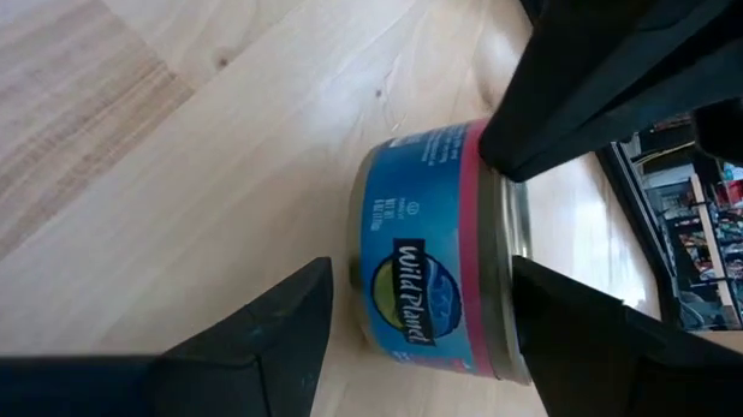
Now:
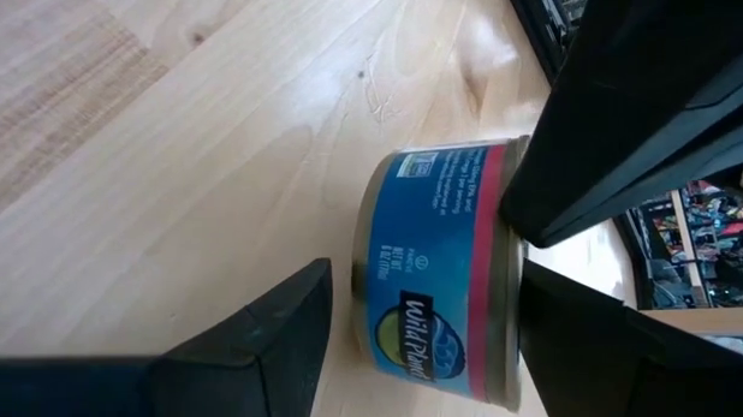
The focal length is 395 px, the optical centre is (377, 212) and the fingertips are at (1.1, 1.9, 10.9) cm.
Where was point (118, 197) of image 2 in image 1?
[145, 214]
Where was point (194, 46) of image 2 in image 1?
[219, 69]
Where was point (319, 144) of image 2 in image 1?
[336, 163]
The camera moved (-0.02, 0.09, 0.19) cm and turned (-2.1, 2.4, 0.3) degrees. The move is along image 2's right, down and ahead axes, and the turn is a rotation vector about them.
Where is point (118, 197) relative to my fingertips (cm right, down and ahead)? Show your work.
In image 1: (145, 214)
Lens distortion: small
Corrected for the turn = (145, 214) rotated by (2.1, -2.4, -0.3) degrees = (122, 201)
Disparity in x = 122 - 118 = 4 px, too small to triangulate
Estimated depth ≈ 9.1 cm
Right of the camera = (x - centre x) * depth / focal length = (118 - 377) * 9.1 / 395 = -6.0 cm
Down from the camera = (y - centre y) * depth / focal length = (197 - 212) * 9.1 / 395 = -0.3 cm
From the fingertips = (right, down, depth) - fingertips = (-6.0, -0.3, 9.1) - (1.1, 1.9, 10.9) = (-7.1, -2.2, -1.8) cm
Would closing now pinch that exact spot? no
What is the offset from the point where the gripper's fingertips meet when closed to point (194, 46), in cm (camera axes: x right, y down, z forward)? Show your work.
In image 1: (219, 69)
Lens distortion: small
Corrected for the turn = (219, 69) rotated by (2.1, -2.4, -0.3) degrees = (196, 51)
Disparity in y = 51 - 46 = 5 px, too small to triangulate
Estimated depth ≈ 11.4 cm
Right of the camera = (x - centre x) * depth / focal length = (194 - 377) * 11.4 / 395 = -5.3 cm
Down from the camera = (y - centre y) * depth / focal length = (46 - 212) * 11.4 / 395 = -4.8 cm
From the fingertips = (right, down, depth) - fingertips = (-5.3, -4.8, 11.4) - (1.1, 1.9, 10.9) = (-6.4, -6.7, 0.5) cm
Would closing now pinch that exact spot? no
